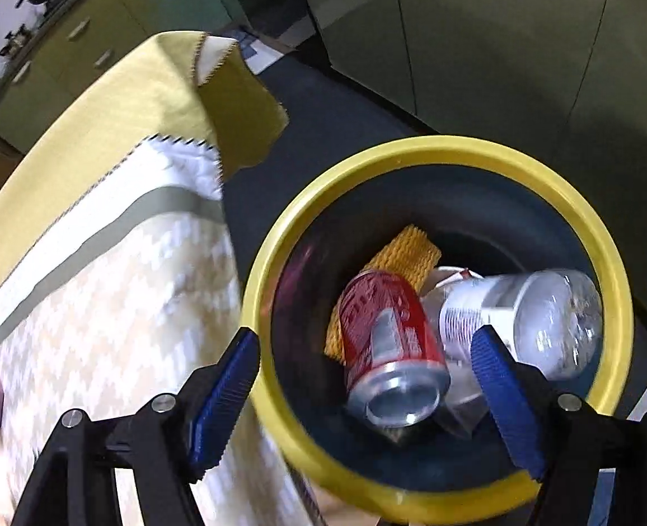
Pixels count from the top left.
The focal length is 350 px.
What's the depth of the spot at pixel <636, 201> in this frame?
about 40.6 cm

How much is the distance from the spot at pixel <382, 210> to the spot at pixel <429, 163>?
about 5.4 cm

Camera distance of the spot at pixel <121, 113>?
about 26.6 cm

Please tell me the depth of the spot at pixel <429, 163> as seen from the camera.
about 22.3 cm

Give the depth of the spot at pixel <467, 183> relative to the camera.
about 22.4 cm

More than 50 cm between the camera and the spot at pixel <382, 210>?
no

